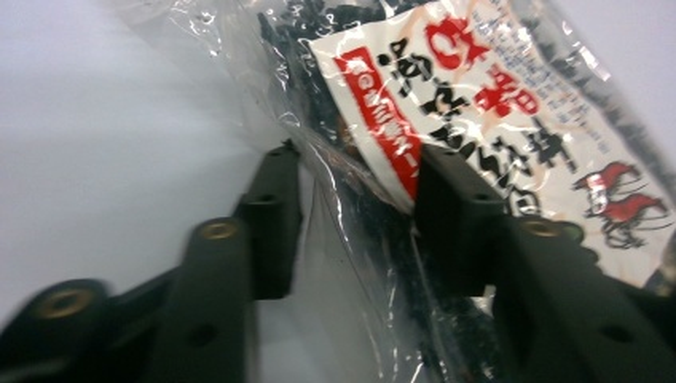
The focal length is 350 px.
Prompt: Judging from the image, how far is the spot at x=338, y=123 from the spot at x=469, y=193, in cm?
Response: Around 4.1 centimeters, point to point.

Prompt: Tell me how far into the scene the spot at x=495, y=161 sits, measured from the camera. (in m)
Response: 0.110 meters, roughly.

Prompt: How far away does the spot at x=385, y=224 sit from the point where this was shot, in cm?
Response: 9.4 centimeters, roughly.

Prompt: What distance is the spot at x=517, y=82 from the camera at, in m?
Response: Somewhere near 0.128 meters.

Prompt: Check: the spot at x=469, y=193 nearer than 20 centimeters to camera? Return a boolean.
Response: true

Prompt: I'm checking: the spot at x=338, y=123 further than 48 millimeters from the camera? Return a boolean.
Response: true

